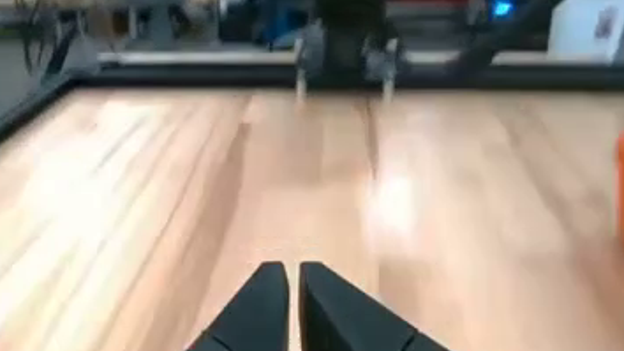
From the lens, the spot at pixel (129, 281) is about 369 mm away.
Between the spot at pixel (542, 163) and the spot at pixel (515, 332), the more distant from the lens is the spot at pixel (542, 163).
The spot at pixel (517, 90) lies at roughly 738 mm from the camera.
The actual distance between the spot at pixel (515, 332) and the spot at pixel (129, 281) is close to 240 mm.
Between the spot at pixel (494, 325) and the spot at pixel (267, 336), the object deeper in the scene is the spot at pixel (494, 325).
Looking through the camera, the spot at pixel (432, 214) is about 461 mm away.
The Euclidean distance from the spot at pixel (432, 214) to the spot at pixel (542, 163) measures 152 mm.
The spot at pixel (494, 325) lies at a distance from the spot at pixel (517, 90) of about 462 mm.
